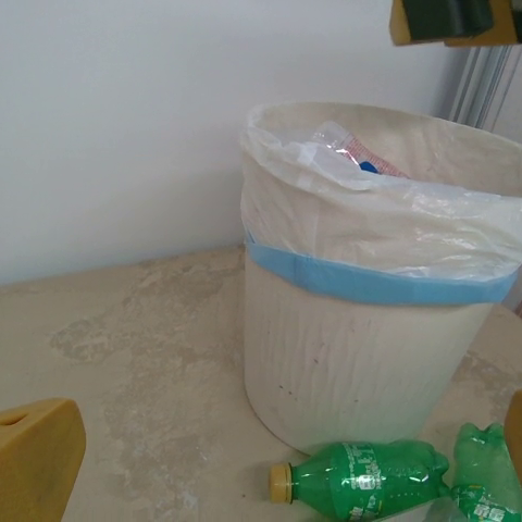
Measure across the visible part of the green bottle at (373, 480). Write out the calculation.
Physical span ≈ 15.1 cm
Edges: (269, 484), (441, 479)
Span in pixels = sqrt((441 - 269)^2 + (484 - 479)^2) = 172 px
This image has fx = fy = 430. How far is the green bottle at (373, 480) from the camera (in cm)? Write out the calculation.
Distance from the camera = focal length * physical span / span in pixels = 430 * 15.1 / 172 = 37.8 cm
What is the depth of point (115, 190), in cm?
62.4
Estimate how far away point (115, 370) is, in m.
0.489
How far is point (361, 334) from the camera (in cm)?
31.8
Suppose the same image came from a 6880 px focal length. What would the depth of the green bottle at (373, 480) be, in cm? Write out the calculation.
Distance from the camera = focal length * physical span / span in pixels = 6880 * 15.1 / 172 = 604.0 cm
